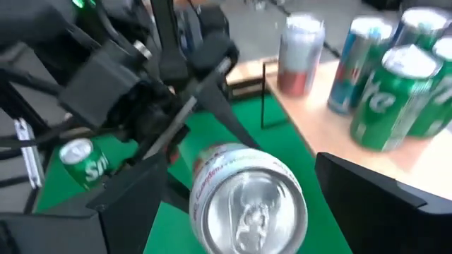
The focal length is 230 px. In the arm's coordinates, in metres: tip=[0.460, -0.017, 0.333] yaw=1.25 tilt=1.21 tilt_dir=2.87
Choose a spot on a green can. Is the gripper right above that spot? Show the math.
Green can: pixel (397, 89)
Going straight down, the gripper lands at: (246, 167)
Gap right in the image ≈ 0.167 m
Gap up in the image ≈ 0.137 m
Image right, in the arm's axes = (cos(yaw), sin(yaw)) = (cos(1.25), sin(1.25)) = (0.315, 0.949)
Image up, in the arm's axes = (-sin(yaw), cos(yaw)) = (-0.949, 0.315)
Move = gap right × image right + gap up × image up = 0.167 × (0.315, 0.949) + 0.137 × (-0.949, 0.315) = (-0.077, 0.202) m
Goal = tip + move = (0.460, -0.017) + (-0.077, 0.202) = (0.383, 0.185) m
Distance to move = √((-0.077)² + 0.202²) = 0.216 m
Lined up (within 0.02 m)? 0.216 ≥ 0.02, so no
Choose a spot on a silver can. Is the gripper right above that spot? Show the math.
Silver can: pixel (304, 34)
Going straight down, the gripper lands at: (246, 167)
Gap right in the image ≈ 0.098 m
Gap up in the image ≈ 0.262 m
Image right, in the arm's axes = (cos(yaw), sin(yaw)) = (cos(1.25), sin(1.25)) = (0.315, 0.949)
Image up, in the arm's axes = (-sin(yaw), cos(yaw)) = (-0.949, 0.315)
Move = gap right × image right + gap up × image up = 0.098 × (0.315, 0.949) + 0.262 × (-0.949, 0.315) = (-0.218, 0.176) m
Goal = tip + move = (0.460, -0.017) + (-0.218, 0.176) = (0.242, 0.159) m
Distance to move = √((-0.218)² + 0.176²) = 0.280 m
Lined up (within 0.02 m)? 0.280 ≥ 0.02, so no
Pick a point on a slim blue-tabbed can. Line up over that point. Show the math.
Slim blue-tabbed can: pixel (371, 32)
Going straight down, the gripper lands at: (246, 167)
Gap right in the image ≈ 0.167 m
Gap up in the image ≈ 0.217 m
Image right, in the arm's axes = (cos(yaw), sin(yaw)) = (cos(1.25), sin(1.25)) = (0.315, 0.949)
Image up, in the arm's axes = (-sin(yaw), cos(yaw)) = (-0.949, 0.315)
Move = gap right × image right + gap up × image up = 0.167 × (0.315, 0.949) + 0.217 × (-0.949, 0.315) = (-0.153, 0.227) m
Goal = tip + move = (0.460, -0.017) + (-0.153, 0.227) = (0.307, 0.210) m
Distance to move = √((-0.153)² + 0.227²) = 0.274 m
Lined up before the move (within 0.02 m)? 0.274 ≥ 0.02, so no
